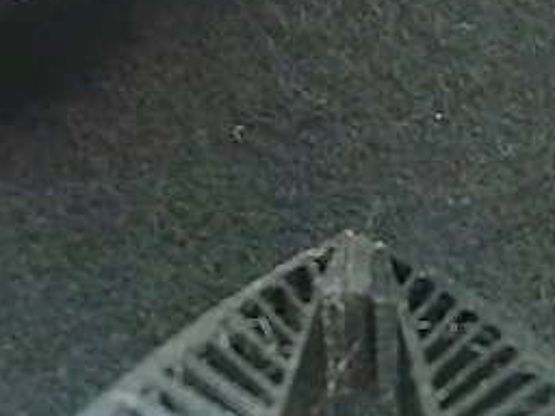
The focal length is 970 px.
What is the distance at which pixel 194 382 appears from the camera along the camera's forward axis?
0.337ft

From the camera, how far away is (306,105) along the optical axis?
0.135 meters

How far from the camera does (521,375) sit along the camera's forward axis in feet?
0.316

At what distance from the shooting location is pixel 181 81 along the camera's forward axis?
140 millimetres

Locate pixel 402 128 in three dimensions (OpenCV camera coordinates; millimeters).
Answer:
(17, -11, 132)

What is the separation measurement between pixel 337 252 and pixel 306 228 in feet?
0.050

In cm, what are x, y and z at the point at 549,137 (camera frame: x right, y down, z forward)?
(3.6, -0.9, 12.6)

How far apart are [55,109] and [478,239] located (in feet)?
0.205

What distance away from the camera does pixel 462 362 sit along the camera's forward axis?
0.100 metres

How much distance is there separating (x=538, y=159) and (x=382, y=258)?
26 millimetres

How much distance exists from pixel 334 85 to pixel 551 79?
3.0 cm

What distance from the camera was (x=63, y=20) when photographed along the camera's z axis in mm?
145

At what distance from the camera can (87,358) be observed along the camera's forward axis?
0.142 metres

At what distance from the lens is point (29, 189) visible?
5.72 inches

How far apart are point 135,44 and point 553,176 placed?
2.43 inches

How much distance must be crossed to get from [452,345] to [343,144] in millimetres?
40

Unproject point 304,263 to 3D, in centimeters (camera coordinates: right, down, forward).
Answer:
(0.3, 0.7, 12.0)

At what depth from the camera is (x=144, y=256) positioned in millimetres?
141
